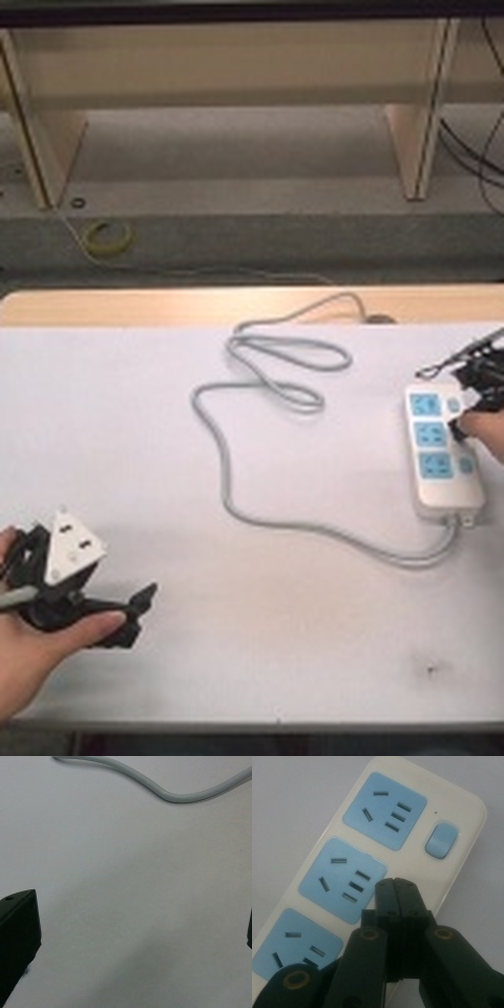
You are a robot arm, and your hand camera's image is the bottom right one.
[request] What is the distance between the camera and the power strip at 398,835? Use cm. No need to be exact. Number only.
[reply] 11
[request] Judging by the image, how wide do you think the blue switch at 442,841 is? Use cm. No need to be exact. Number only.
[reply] 1
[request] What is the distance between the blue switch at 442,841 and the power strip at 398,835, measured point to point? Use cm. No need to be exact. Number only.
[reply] 2
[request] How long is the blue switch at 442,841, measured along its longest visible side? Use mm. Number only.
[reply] 19
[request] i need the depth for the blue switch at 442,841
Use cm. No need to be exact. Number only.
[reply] 11
